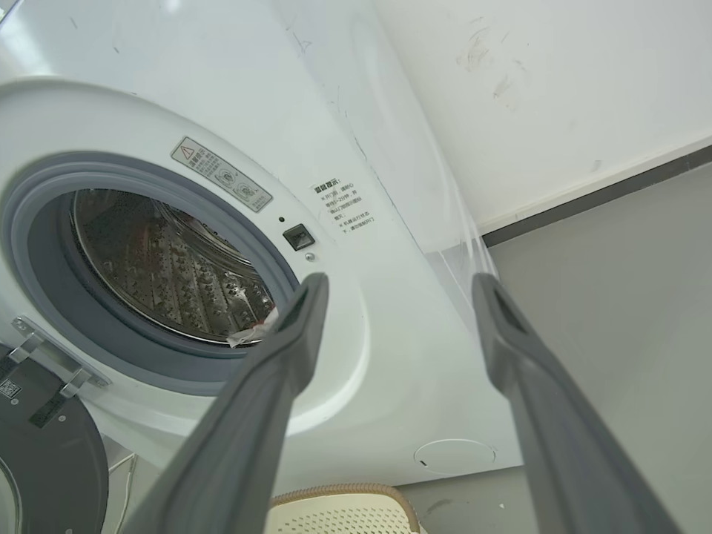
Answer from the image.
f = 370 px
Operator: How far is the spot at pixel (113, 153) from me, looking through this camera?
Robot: Looks like 32 centimetres.
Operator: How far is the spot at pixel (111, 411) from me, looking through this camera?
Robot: Looks like 56 centimetres.
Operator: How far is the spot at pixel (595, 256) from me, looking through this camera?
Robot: Looks like 74 centimetres.
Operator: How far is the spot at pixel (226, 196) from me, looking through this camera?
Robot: Looks like 33 centimetres.
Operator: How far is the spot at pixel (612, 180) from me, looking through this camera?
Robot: Looks like 79 centimetres.
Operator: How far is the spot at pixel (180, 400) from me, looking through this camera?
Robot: Looks like 55 centimetres.
